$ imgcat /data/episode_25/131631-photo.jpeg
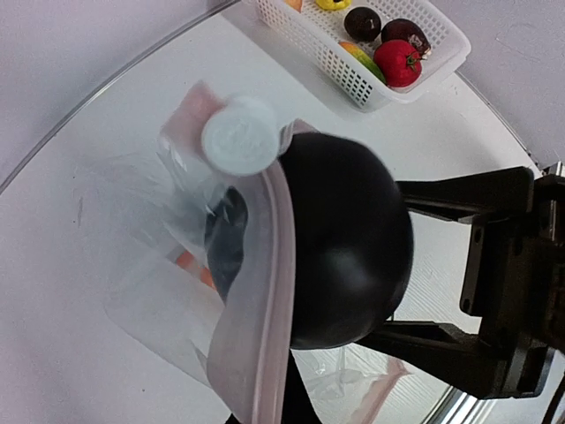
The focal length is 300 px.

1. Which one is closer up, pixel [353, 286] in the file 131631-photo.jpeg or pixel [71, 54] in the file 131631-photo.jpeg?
pixel [353, 286] in the file 131631-photo.jpeg
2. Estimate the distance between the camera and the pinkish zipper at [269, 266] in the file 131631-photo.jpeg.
8.5 centimeters
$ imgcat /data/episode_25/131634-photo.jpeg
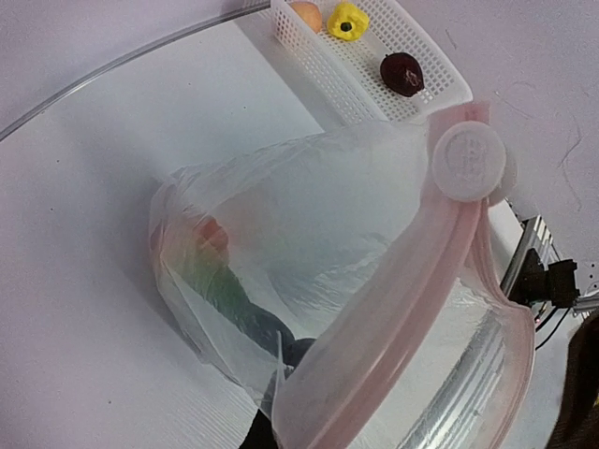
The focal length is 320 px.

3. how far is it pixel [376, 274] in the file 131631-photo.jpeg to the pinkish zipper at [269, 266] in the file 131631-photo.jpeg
3.8 centimeters
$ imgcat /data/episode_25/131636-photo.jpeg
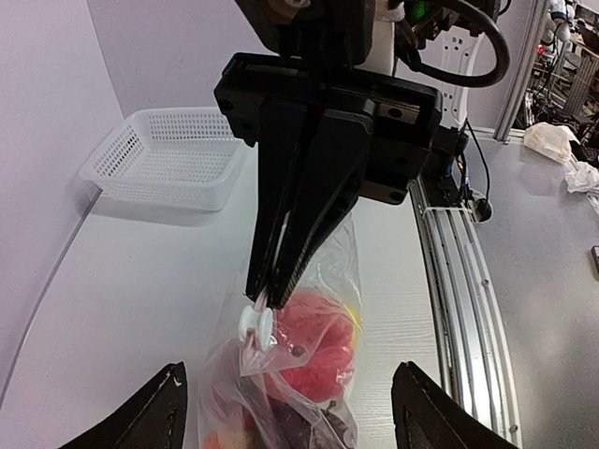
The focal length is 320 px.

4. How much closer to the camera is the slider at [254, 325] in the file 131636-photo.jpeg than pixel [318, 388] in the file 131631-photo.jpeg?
21.6 centimeters
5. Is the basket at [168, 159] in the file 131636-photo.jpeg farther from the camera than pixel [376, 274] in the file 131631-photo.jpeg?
yep
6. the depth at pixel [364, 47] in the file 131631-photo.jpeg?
46.7 centimeters
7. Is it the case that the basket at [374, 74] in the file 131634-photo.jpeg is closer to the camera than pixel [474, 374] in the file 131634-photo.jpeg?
nope
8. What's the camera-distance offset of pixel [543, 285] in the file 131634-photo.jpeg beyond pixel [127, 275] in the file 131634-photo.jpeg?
13.9 centimeters
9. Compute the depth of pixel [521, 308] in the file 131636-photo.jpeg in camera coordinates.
41.7 centimeters
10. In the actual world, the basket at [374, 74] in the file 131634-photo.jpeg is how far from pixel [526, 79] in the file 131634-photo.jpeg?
30.8 centimeters
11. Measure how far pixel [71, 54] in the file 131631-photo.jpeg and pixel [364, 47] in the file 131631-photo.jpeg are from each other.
47.8 centimeters
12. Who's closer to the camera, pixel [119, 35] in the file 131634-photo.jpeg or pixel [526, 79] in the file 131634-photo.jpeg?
pixel [119, 35] in the file 131634-photo.jpeg
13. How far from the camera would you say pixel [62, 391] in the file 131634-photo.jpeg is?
26.7 centimeters
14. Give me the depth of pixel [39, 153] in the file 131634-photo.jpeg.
32.8 centimeters
